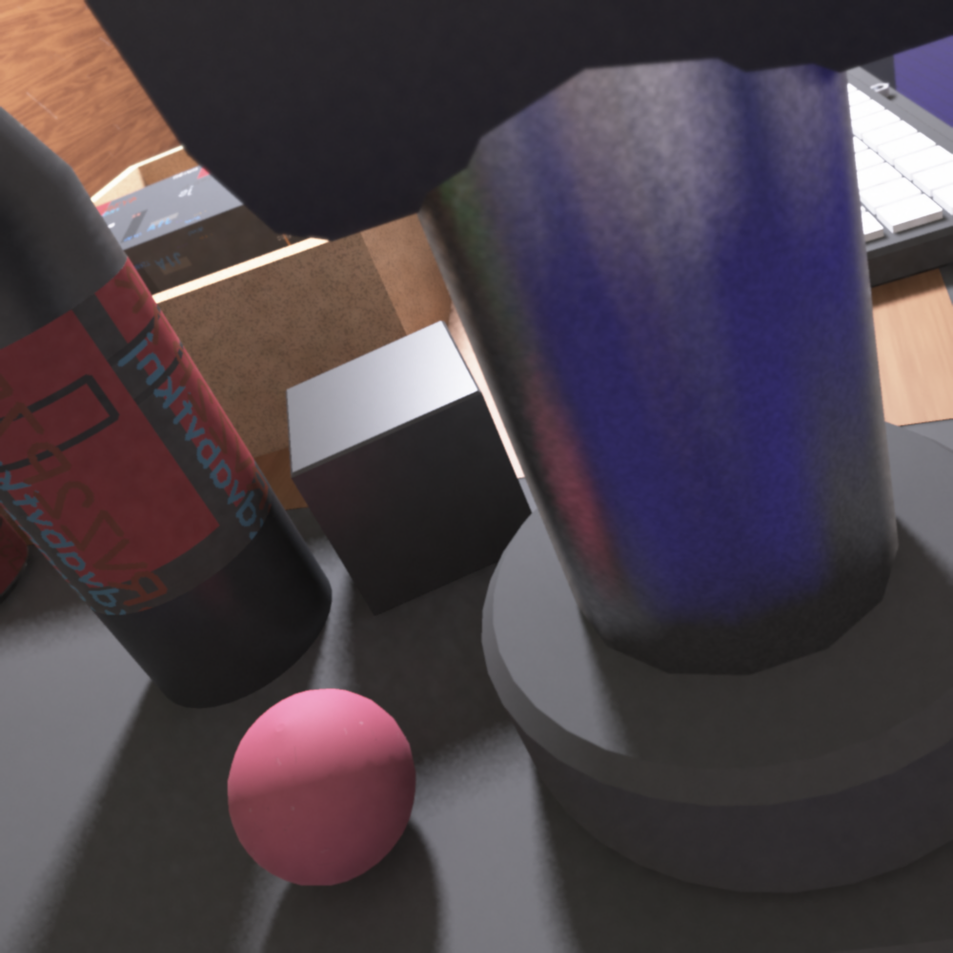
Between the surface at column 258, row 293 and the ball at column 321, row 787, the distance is 0.208 metres.
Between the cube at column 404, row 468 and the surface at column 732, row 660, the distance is 0.109 metres.
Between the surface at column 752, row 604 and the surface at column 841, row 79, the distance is 0.078 metres.
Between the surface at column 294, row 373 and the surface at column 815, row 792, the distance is 0.258 metres.
